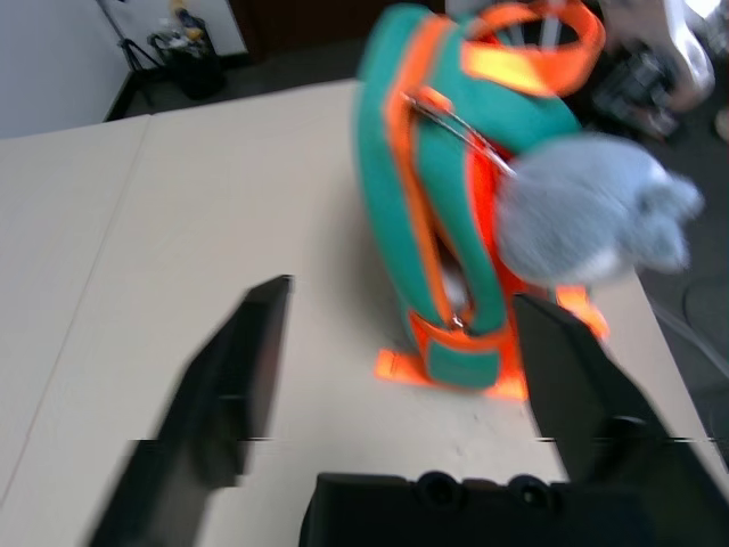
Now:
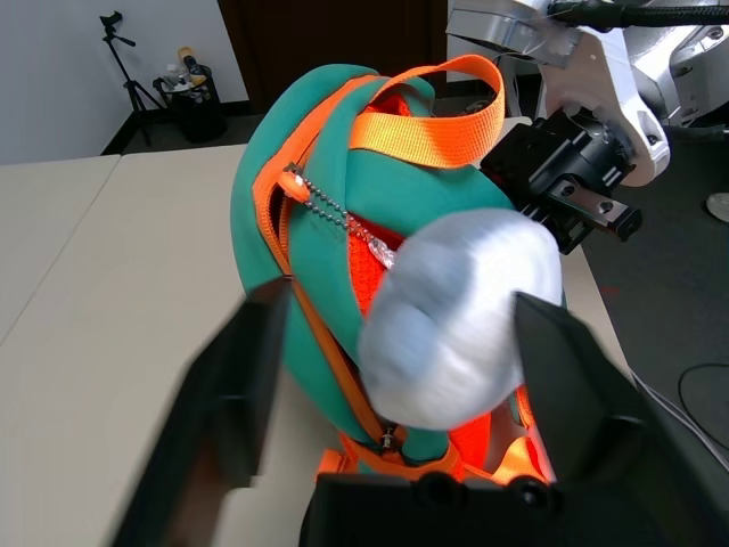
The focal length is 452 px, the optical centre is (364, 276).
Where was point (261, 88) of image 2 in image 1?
[258, 38]
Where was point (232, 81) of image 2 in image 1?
[228, 33]
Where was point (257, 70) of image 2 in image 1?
[253, 18]
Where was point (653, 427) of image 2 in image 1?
on the gripper
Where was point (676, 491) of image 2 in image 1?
on the gripper
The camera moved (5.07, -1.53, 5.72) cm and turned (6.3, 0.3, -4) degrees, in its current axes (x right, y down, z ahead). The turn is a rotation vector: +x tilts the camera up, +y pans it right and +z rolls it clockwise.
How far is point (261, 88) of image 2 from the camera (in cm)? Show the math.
In image 1: (258, 38)
Lens distortion: small
Corrected for the turn = (258, 38) rotated by (-6.3, -0.3, 4) degrees = (275, 92)
Disparity in x = 275 − 261 = 14 px
Pixels from centre = 275 − 364 = -89 px
Depth = (focal length × move right − pixels from centre × move ahead) / disparity = (452 × 5.07 − (-89) × 5.72) / 14 = (2291.64 − (-509.08)) / 14 = 2800.72 / 14 = 200.1 cm
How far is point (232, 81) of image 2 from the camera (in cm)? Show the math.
In image 1: (228, 33)
Lens distortion: small
Corrected for the turn = (228, 33) rotated by (-6.3, -0.3, 4) degrees = (247, 85)
Disparity in x = 247 − 232 = 15 px
Pixels from centre = 247 − 364 = -117 px
Depth = (focal length × move right − pixels from centre × move ahead) / disparity = (452 × 5.07 − (-117) × 5.72) / 15 = (2291.64 − (-669.24)) / 15 = 2960.88 / 15 = 197.4 cm
